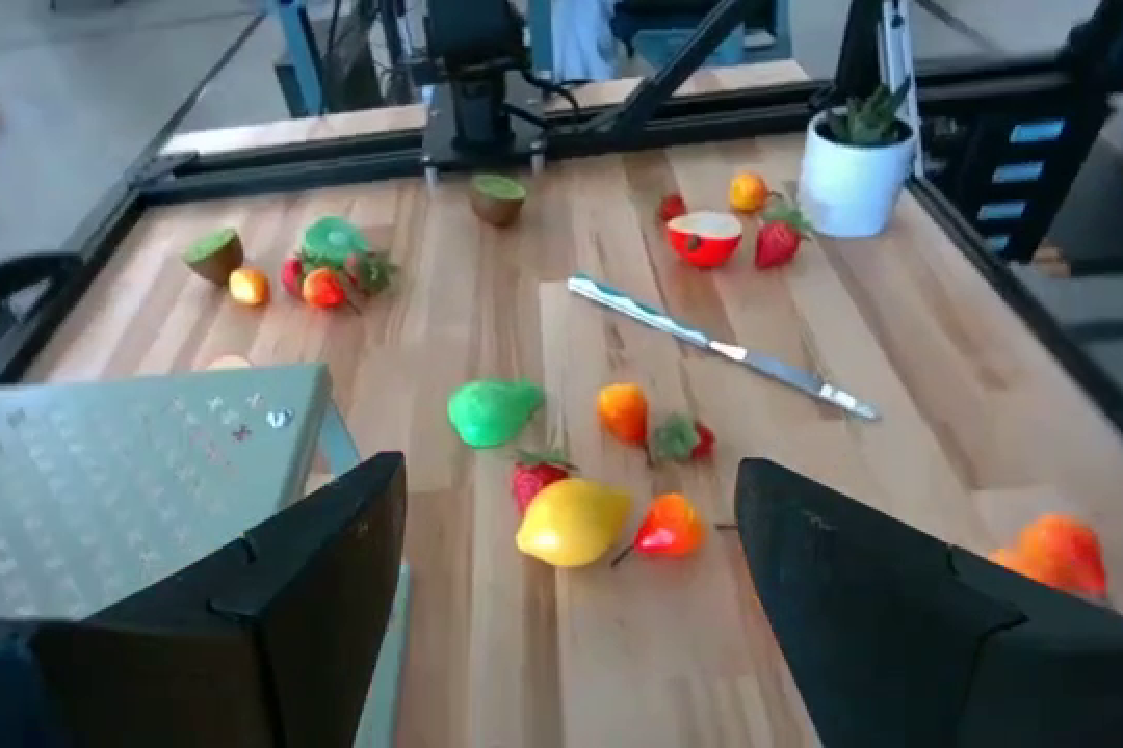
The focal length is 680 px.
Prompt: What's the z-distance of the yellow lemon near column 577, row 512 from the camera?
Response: 33.1 centimetres

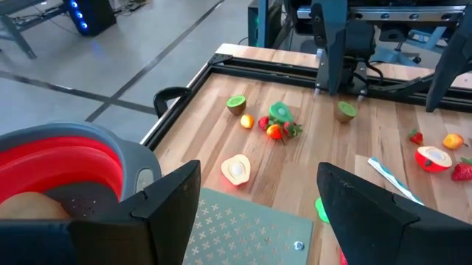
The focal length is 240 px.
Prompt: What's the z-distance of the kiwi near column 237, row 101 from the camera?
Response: 56.8 centimetres

